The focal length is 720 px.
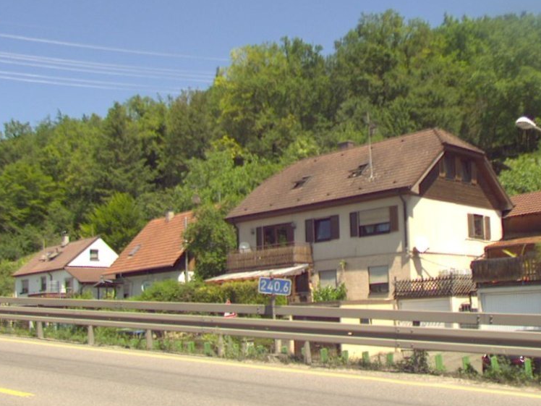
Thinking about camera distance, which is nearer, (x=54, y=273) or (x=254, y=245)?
(x=254, y=245)

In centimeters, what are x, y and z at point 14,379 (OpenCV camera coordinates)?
(-365, 244, 1013)

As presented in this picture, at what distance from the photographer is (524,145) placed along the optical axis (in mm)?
72098

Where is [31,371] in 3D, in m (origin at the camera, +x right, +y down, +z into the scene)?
(-3.64, 2.50, 10.86)

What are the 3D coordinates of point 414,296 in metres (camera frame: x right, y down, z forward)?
(6.32, 3.97, 31.38)

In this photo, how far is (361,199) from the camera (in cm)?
3526

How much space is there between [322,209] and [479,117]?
42741 mm

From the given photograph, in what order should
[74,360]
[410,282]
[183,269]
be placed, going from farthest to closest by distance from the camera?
[183,269]
[410,282]
[74,360]

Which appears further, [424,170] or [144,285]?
[144,285]

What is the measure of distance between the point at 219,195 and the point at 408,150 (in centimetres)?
1922

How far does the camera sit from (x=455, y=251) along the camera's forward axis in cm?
3630

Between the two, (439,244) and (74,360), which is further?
(439,244)

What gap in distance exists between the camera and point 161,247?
52.3 m

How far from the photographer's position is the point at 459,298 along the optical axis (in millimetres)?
30479

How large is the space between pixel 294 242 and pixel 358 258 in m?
4.41

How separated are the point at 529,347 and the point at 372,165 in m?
30.0

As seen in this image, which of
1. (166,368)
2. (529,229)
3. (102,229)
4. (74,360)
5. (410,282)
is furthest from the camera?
(102,229)

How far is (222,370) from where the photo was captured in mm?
10704

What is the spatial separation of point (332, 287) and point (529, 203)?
12342mm

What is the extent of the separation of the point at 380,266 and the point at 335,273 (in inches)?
108

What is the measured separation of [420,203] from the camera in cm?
3459

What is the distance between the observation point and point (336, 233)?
3670cm

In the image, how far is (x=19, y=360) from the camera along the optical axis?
12.3m
